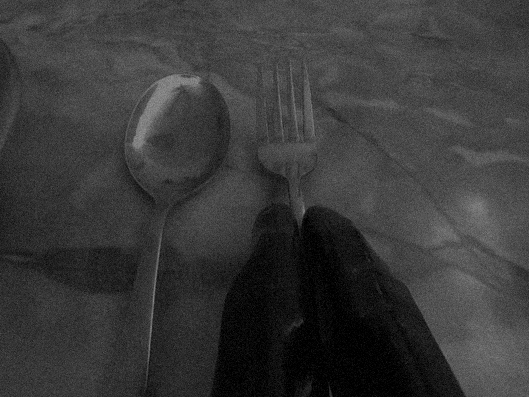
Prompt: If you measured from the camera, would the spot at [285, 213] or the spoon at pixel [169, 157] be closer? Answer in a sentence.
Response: The spot at [285, 213] sits closer.

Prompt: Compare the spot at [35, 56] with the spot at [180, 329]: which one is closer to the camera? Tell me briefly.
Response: The spot at [180, 329].

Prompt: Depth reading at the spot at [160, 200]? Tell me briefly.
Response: Roughly 4.6 inches from the viewpoint.

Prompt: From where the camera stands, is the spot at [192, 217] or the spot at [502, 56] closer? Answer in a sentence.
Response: The spot at [192, 217] sits closer.

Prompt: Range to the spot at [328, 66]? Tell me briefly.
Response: 7.3 inches, roughly.

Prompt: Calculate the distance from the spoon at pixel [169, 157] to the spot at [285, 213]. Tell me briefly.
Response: Looks like 2.3 inches.

